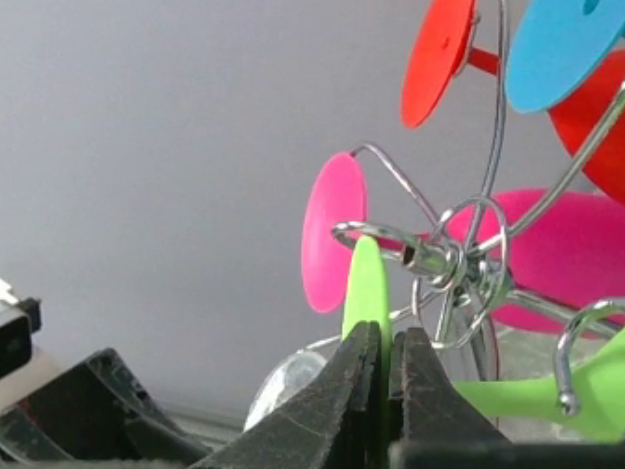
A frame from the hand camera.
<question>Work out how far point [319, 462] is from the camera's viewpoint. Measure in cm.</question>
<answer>7.5</answer>
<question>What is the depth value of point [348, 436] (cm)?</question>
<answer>8.8</answer>
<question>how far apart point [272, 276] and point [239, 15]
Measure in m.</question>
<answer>0.293</answer>
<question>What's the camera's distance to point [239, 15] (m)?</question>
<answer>0.636</answer>
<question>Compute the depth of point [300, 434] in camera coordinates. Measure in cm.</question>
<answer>8.8</answer>
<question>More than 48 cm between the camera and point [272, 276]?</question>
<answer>yes</answer>
